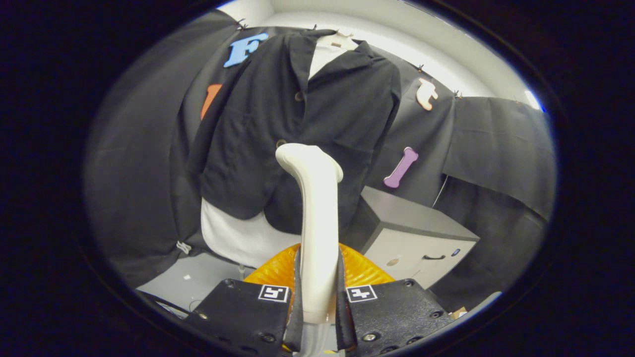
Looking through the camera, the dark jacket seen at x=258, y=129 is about 28.7 centimetres away.
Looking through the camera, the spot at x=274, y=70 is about 26.2 centimetres away.
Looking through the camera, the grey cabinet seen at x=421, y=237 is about 30.8 centimetres away.
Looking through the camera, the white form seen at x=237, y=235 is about 32.8 centimetres away.
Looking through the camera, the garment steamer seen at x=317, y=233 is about 12.3 centimetres away.
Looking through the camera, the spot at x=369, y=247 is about 29.5 centimetres away.
